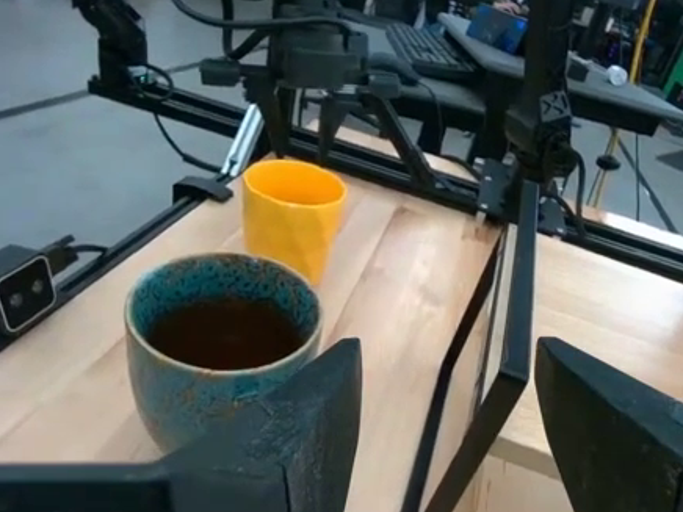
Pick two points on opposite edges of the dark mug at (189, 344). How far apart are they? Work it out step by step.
Actual span ≈ 10.4 cm
Endpoints: (131, 383), (298, 274)
Apparent span = √((298 − 131)² + (383 − 274)²) = 199 px
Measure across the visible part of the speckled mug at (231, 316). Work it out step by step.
Actual span ≈ 10.4 cm
Endpoints: (131, 382), (297, 274)
Apparent span = √((297 − 131)² + (382 − 274)²) = 198 px
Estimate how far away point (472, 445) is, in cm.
19.9
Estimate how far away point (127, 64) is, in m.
0.71
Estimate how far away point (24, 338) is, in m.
0.35
